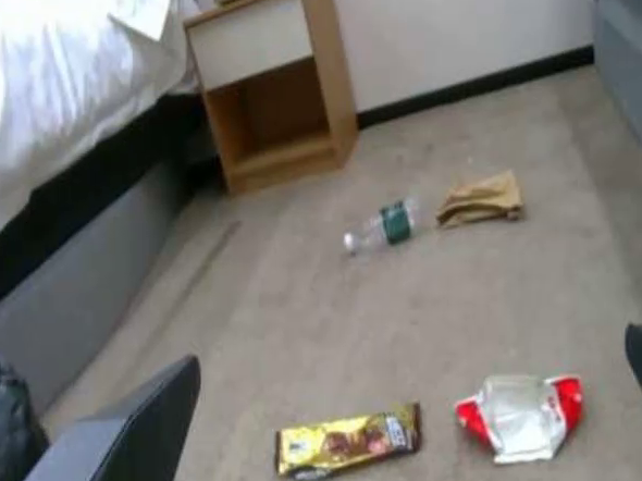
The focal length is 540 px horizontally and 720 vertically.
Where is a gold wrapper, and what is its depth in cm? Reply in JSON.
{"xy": [312, 452], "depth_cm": 74.4}
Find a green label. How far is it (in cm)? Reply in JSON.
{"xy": [395, 218], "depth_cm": 116.9}
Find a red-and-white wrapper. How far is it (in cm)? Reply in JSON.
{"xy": [522, 414], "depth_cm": 66.2}
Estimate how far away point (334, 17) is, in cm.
180.9
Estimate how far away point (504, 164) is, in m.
1.35
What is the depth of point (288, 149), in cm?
177.6
